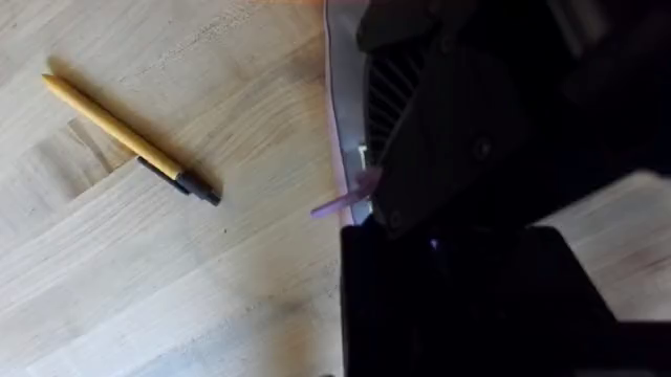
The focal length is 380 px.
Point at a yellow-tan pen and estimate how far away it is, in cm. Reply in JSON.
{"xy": [154, 160], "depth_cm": 26.5}
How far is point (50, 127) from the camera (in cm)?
27.7
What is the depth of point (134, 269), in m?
0.291
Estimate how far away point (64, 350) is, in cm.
31.0
